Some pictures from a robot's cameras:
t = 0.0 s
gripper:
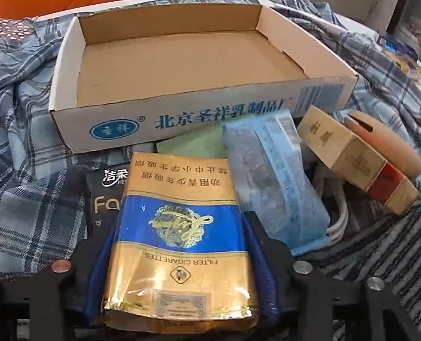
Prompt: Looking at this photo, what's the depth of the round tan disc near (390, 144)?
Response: 15.3 cm.

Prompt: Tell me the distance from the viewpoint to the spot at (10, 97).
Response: 17.5 cm.

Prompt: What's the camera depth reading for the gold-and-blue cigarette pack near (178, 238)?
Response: 9.7 cm.

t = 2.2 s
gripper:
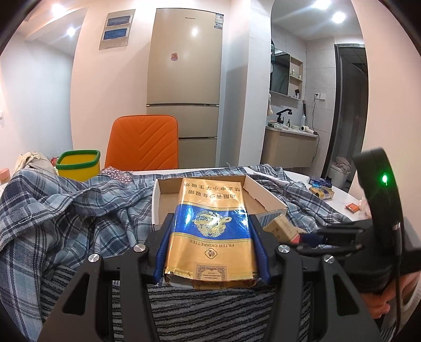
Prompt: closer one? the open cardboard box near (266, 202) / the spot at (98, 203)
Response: The spot at (98, 203).

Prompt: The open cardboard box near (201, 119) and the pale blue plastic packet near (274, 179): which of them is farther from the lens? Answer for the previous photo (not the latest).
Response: The open cardboard box.

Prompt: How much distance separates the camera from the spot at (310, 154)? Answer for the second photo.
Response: 166.2 cm.

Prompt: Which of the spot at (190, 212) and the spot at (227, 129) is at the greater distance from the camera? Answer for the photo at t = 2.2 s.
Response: The spot at (227, 129).

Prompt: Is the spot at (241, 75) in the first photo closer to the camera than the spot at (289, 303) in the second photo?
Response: No.

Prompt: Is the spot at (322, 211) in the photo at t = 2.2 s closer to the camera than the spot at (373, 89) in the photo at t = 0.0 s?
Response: No.

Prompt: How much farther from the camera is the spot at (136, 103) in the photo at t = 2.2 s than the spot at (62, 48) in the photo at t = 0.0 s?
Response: 117.3 cm.

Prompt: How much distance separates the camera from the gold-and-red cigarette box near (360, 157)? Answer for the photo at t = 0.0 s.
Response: 12.4 cm.

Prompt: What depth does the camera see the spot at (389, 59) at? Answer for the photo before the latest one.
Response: 27.1 cm.

